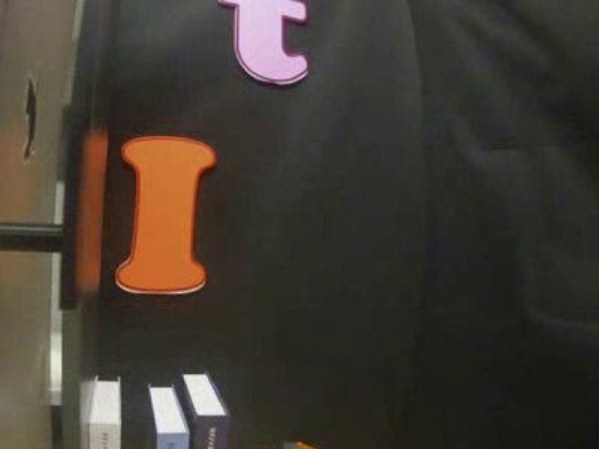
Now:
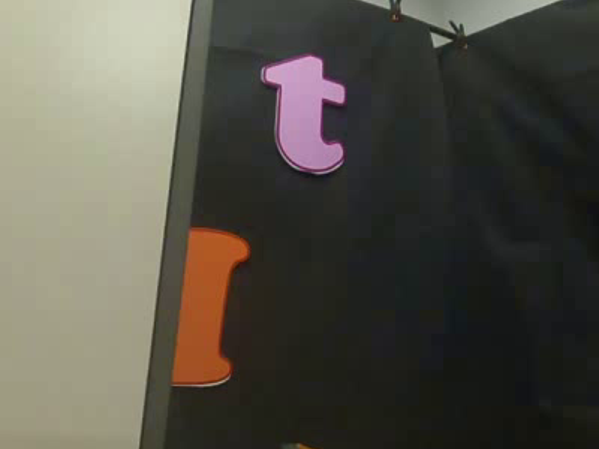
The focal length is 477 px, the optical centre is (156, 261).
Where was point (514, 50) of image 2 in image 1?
out of view
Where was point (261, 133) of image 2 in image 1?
[220, 48]
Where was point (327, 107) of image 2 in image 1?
[287, 23]
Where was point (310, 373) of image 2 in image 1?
[285, 283]
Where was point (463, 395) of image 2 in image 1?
[449, 309]
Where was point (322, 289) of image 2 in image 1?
[292, 198]
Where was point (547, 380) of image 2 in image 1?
[534, 291]
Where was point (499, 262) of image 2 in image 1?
[476, 171]
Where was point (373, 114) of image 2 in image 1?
[337, 29]
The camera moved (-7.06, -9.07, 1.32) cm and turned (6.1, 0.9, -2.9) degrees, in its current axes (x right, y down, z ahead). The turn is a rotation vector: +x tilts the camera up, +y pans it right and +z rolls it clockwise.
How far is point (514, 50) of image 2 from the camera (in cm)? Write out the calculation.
Match in image 1: out of view, so can't triangulate
Depth ≈ 76.7 cm
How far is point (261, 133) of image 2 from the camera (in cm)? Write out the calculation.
Match in image 1: (220, 48)
Lens distortion: too large to triangulate
Depth ≈ 89.2 cm
